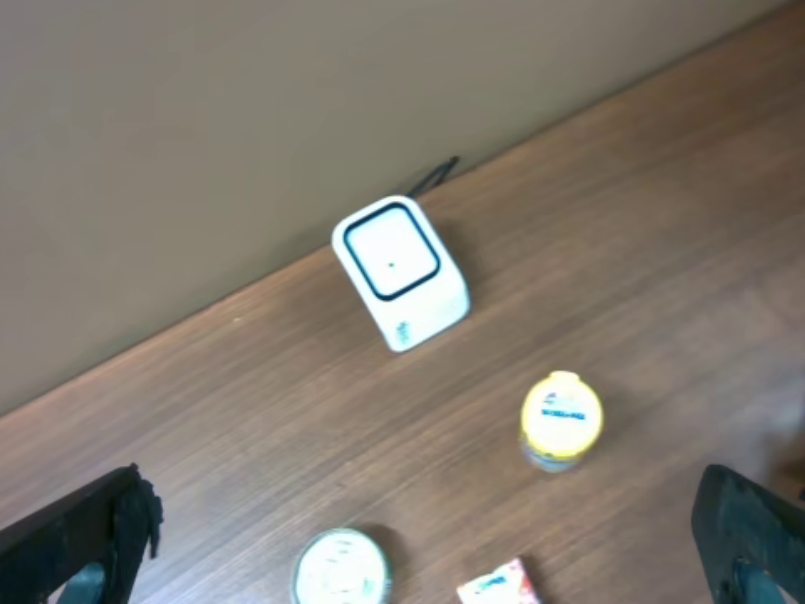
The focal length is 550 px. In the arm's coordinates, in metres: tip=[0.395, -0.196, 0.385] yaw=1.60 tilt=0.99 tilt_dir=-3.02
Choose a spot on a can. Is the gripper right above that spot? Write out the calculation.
Can: at (562, 418)
Going straight down, the gripper lands at: (487, 588)
Offset right in the picture ≈ 0.062 m
Offset up in the picture ≈ 0.109 m
Picture right, in the arm's axes = (cos(yaw), sin(yaw)) = (cos(1.60), sin(1.60)) = (-0.029, 1.000)
Picture up, in the arm's axes = (-sin(yaw), cos(yaw)) = (-1.000, -0.029)
Move = offset right * picture right + offset up * picture up = 0.062 * (-0.029, 1.000) + 0.109 * (-1.000, -0.029) = (-0.111, 0.059) m
Target = tip + move = (0.395, -0.196) + (-0.111, 0.059) = (0.284, -0.137) m
Length of the move = sqrt((-0.111)^2 + 0.059^2) = 0.126 m
Lined up (within 0.02 m)? 0.126 >= 0.02, so no
